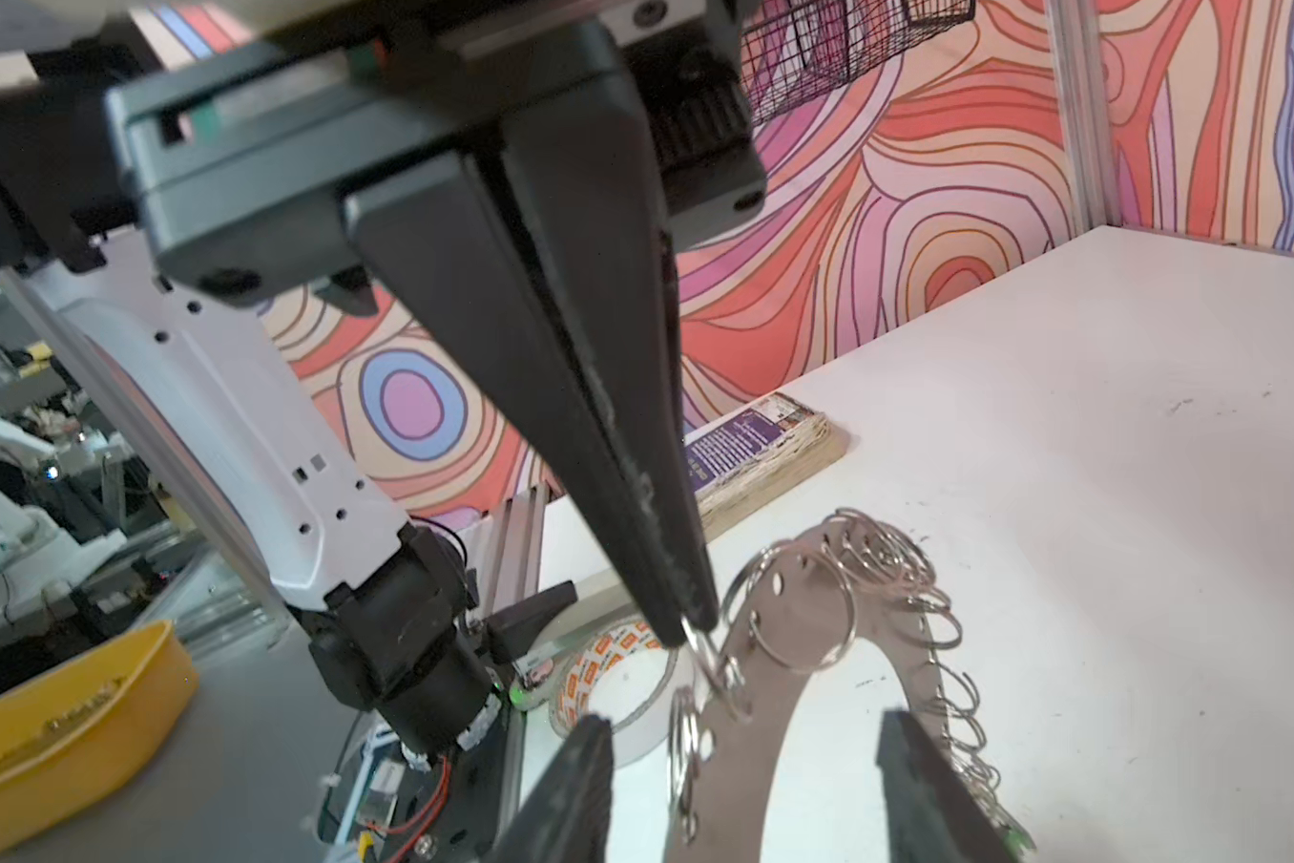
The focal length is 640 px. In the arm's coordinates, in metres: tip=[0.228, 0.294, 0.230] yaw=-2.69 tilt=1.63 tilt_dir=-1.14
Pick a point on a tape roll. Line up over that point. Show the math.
Tape roll: at (641, 730)
Spot straight below the gripper: below the picture
Gap right in the picture ~ -0.135 m
Gap up in the picture ~ 0.209 m
Picture right, in the arm's axes = (cos(yaw), sin(yaw)) = (cos(-2.69), sin(-2.69)) = (-0.900, -0.436)
Picture up, in the arm's axes = (-sin(yaw), cos(yaw)) = (0.436, -0.900)
Move = gap right * picture right + gap up * picture up = -0.135 * (-0.900, -0.436) + 0.209 * (0.436, -0.900) = (0.213, -0.129) m
Goal = tip + move = (0.228, 0.294) + (0.213, -0.129) = (0.441, 0.165) m
Distance to move = sqrt(0.213**2 + (-0.129)**2) = 0.249 m
Already lined up (within 0.02 m)? 0.249 >= 0.02, so no
